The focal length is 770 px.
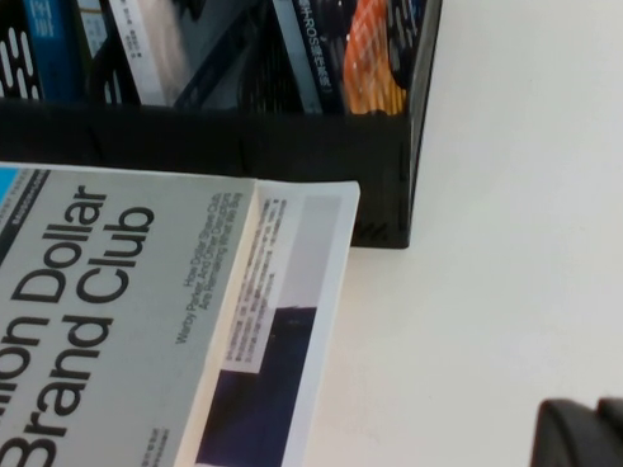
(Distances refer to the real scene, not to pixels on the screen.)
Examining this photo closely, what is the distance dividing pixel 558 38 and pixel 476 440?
1.044 feet

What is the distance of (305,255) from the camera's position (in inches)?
14.42

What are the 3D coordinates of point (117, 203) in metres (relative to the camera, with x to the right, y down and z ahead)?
(-0.094, -0.014, 0.369)

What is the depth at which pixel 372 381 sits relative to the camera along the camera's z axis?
0.371m

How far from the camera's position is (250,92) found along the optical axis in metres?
0.397

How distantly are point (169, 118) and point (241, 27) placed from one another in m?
0.140

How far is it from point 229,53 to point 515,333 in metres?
0.240

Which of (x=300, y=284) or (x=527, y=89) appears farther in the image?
(x=527, y=89)

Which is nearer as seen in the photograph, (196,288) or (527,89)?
(196,288)

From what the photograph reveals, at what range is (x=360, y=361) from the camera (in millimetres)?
379

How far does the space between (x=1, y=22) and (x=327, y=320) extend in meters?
0.263

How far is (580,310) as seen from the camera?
39.2 centimetres

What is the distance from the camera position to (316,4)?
37.5 cm

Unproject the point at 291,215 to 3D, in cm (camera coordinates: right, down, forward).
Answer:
(-1.0, -0.9, 38.4)

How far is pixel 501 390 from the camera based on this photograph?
0.364m

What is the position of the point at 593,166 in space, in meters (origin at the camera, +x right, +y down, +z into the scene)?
(0.164, -0.039, 0.460)

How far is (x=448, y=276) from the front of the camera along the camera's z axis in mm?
412

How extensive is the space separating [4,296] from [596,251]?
0.976 ft

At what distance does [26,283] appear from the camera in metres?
0.336

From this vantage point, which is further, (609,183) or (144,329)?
(609,183)

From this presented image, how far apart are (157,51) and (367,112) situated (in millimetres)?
119
